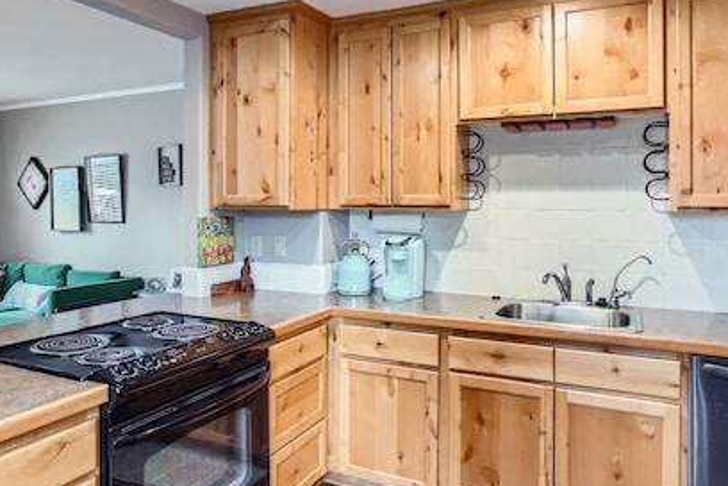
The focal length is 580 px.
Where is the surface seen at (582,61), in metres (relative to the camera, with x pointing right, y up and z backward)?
(0.93, 0.78, -2.47)

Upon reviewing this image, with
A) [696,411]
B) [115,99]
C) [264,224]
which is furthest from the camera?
[115,99]

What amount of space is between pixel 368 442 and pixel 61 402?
156 centimetres

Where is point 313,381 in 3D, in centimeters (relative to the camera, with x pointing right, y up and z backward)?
(-23, -61, -266)

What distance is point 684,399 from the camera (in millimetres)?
2157

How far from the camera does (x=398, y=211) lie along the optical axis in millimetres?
3158

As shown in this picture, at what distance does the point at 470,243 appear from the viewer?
303cm

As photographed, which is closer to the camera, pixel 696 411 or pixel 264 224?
pixel 696 411

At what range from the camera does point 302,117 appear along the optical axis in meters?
2.85

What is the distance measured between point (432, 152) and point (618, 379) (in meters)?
1.25

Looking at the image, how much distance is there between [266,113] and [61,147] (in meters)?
4.01

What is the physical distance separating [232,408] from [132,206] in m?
3.90

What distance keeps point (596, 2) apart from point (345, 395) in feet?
6.71

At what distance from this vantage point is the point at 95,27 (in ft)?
11.1

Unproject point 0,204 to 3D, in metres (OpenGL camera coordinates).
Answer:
(-4.04, 0.43, -6.34)

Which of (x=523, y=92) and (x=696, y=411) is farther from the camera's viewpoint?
(x=523, y=92)

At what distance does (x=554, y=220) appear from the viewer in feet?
9.35

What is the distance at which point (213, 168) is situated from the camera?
299 centimetres

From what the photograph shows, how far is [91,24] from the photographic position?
3.31 meters

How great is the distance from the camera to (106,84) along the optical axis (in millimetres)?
5138

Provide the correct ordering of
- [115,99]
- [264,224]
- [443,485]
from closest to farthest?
[443,485], [264,224], [115,99]

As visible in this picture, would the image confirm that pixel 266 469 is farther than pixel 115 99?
No

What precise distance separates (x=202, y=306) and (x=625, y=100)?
205 centimetres
